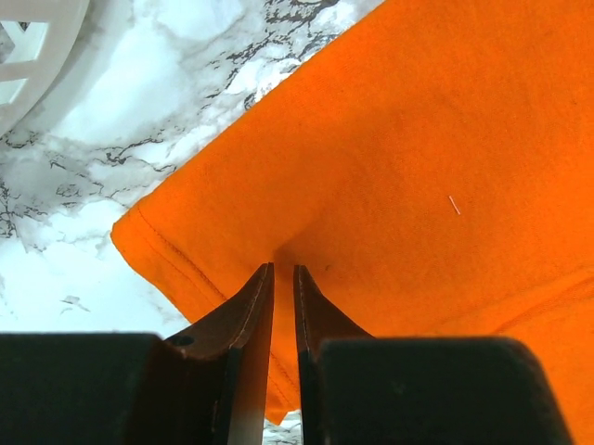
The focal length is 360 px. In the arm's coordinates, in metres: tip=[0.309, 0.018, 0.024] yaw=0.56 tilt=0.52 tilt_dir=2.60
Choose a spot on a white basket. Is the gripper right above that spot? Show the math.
White basket: pixel (40, 30)
Spot straight below the gripper: (289, 263)
Error right in the image ≈ -0.067 m
Error up in the image ≈ 0.088 m
Image right, in the arm's axes = (cos(yaw), sin(yaw)) = (cos(0.56), sin(0.56)) = (0.847, 0.531)
Image up, in the arm's axes = (-sin(yaw), cos(yaw)) = (-0.531, 0.847)
Move = error right × image right + error up × image up = -0.067 × (0.847, 0.531) + 0.088 × (-0.531, 0.847) = (-0.103, 0.039) m
Target = tip + move = (0.309, 0.018) + (-0.103, 0.039) = (0.206, 0.057) m
Length of the move = √((-0.103)² + 0.039²) = 0.110 m
Lined up (within 0.02 m)? 0.110 ≥ 0.02, so no
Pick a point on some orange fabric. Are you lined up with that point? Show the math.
Orange fabric: pixel (458, 99)
Spot straight below the gripper: (289, 263)
Error right in the image ≈ 0.057 m
Error up in the image ≈ 0.068 m
Image right, in the arm's axes = (cos(yaw), sin(yaw)) = (cos(0.56), sin(0.56)) = (0.847, 0.531)
Image up, in the arm's axes = (-sin(yaw), cos(yaw)) = (-0.531, 0.847)
Move = error right × image right + error up × image up = 0.057 × (0.847, 0.531) + 0.068 × (-0.531, 0.847) = (0.012, 0.088) m
Target = tip + move = (0.309, 0.018) + (0.012, 0.088) = (0.321, 0.106) m
Length of the move = √(0.012² + 0.088²) = 0.089 m
Lined up (within 0.02 m)? 0.089 ≥ 0.02, so no
